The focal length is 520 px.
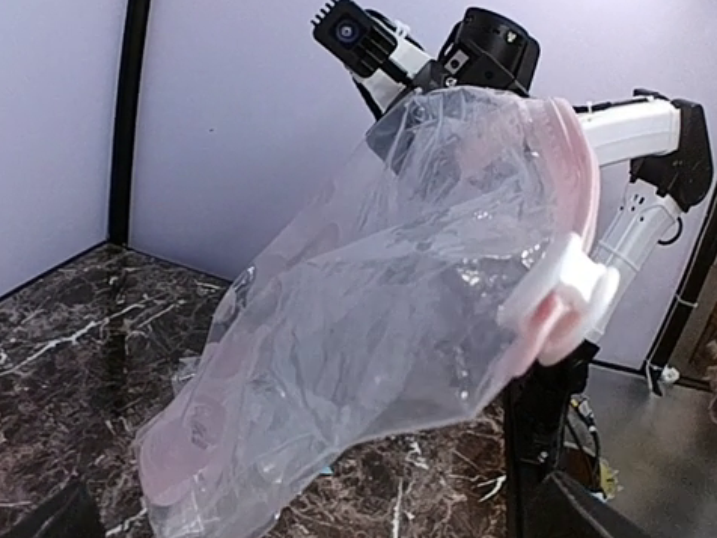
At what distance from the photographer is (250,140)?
822mm

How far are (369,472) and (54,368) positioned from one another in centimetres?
38.1

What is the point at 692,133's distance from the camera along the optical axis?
44.5 centimetres

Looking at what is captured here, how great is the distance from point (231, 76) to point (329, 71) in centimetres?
16.7

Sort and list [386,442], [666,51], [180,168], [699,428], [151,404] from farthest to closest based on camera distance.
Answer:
[180,168] → [699,428] → [666,51] → [386,442] → [151,404]

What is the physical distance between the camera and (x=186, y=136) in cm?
84.3

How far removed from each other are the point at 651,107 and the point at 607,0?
0.320 metres

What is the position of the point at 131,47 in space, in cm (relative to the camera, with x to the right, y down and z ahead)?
(-38.9, -38.4, 78.0)

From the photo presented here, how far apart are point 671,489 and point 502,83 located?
566 millimetres

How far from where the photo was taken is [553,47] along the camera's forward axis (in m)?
0.676

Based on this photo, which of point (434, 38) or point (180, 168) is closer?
point (434, 38)

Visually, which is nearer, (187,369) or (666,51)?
(187,369)

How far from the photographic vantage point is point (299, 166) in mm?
821

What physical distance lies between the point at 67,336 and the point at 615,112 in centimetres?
67.4

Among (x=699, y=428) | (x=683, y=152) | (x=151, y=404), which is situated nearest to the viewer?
(x=683, y=152)

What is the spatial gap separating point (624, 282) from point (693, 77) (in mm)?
378

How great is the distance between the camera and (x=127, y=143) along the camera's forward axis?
0.853 metres

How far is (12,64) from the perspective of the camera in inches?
21.61

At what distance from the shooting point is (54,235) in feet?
2.435

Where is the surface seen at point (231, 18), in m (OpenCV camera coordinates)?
(-0.201, -0.406, 0.754)

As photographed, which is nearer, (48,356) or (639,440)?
(48,356)

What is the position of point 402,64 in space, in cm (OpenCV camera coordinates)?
(3.1, -13.4, 32.1)

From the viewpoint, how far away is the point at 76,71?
26.88 inches
